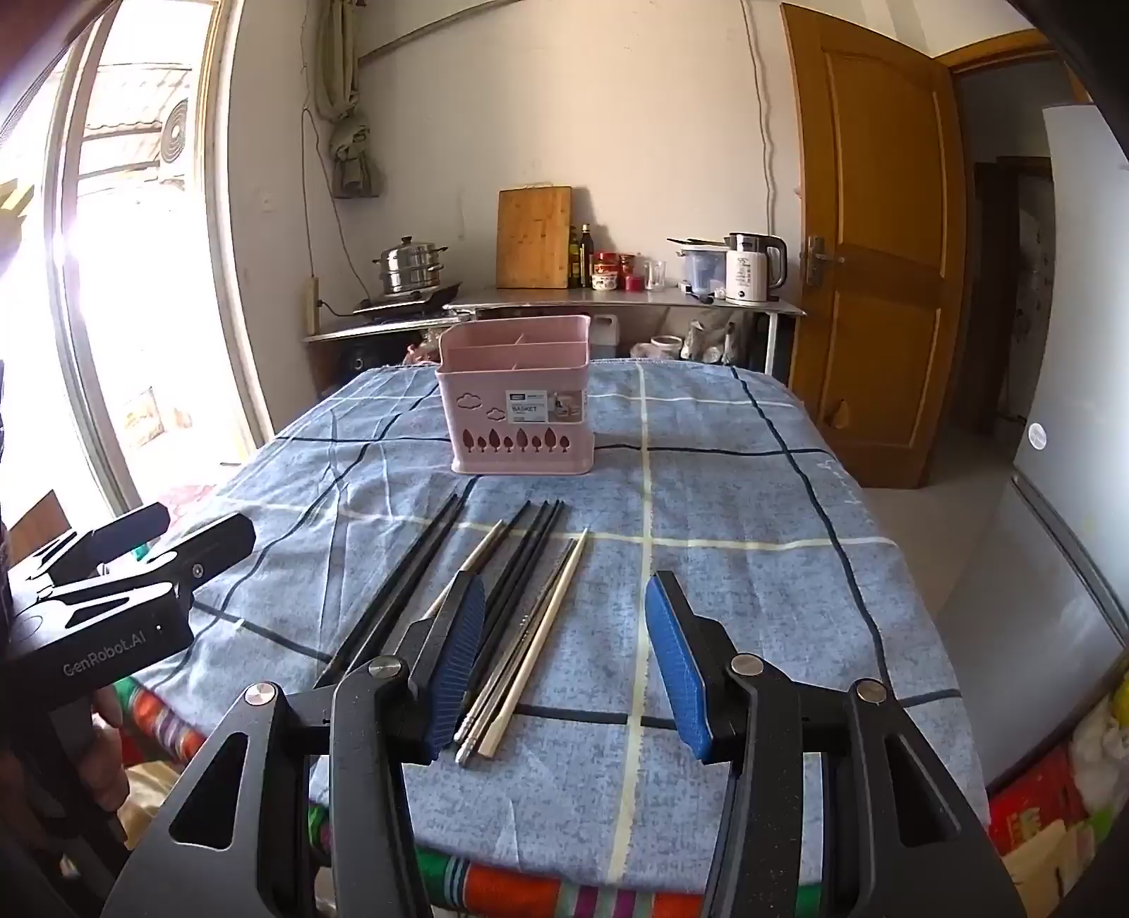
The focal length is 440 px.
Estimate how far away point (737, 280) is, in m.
1.206
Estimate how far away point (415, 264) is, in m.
1.452
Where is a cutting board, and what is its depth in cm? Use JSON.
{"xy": [535, 218], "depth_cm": 154.4}
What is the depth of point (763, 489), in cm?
38.2
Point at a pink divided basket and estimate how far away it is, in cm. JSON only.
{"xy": [511, 377], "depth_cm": 39.1}
